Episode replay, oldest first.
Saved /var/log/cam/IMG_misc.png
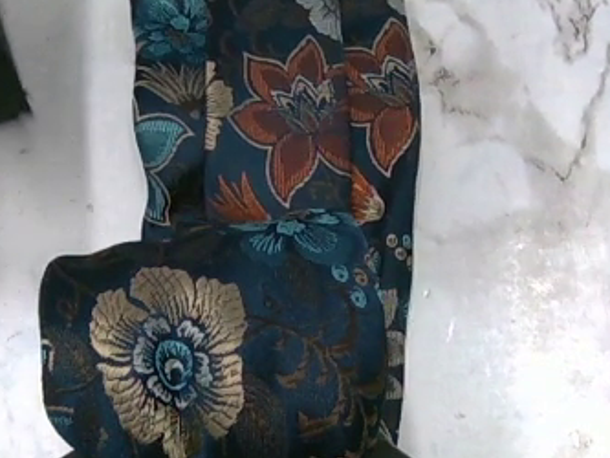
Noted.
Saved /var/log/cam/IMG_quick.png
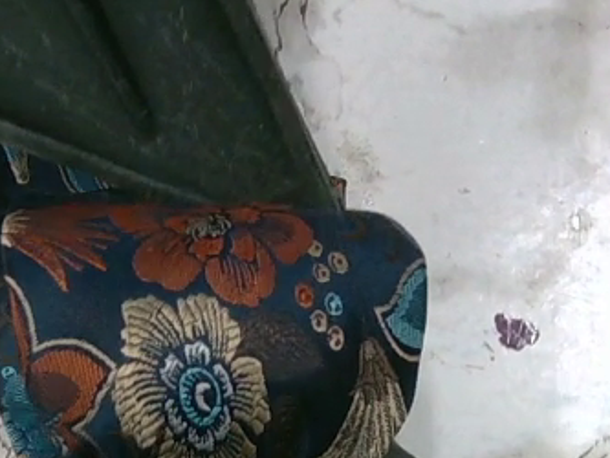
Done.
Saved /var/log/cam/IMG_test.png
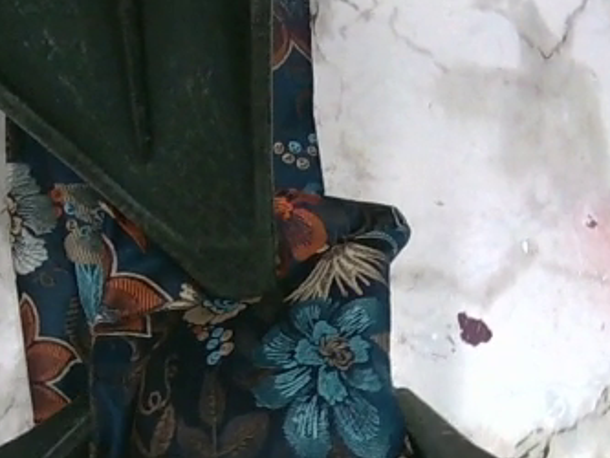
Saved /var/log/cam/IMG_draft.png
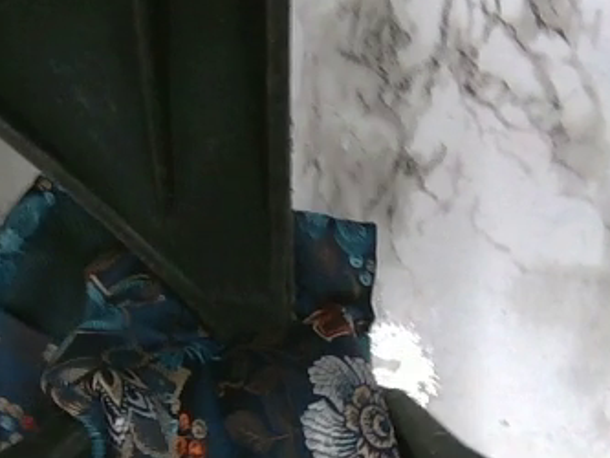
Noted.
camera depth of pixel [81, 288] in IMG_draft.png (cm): 15.4
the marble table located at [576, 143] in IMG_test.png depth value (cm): 20.8
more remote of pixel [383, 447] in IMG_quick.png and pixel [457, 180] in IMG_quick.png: pixel [457, 180] in IMG_quick.png
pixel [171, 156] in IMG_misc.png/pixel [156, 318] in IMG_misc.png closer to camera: pixel [156, 318] in IMG_misc.png
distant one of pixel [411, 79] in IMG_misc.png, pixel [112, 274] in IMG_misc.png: pixel [411, 79] in IMG_misc.png
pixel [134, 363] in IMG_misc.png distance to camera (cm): 10.5
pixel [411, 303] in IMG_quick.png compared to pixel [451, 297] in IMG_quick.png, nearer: pixel [411, 303] in IMG_quick.png
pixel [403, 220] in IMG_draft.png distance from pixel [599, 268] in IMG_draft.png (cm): 5.7
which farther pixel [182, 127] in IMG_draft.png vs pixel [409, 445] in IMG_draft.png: pixel [182, 127] in IMG_draft.png
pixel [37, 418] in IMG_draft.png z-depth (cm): 14.8
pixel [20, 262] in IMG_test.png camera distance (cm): 15.2
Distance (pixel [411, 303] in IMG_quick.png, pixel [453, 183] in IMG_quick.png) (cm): 7.1
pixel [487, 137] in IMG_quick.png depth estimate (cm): 17.1
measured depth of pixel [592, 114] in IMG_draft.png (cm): 21.1
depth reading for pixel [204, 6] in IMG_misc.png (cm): 17.6
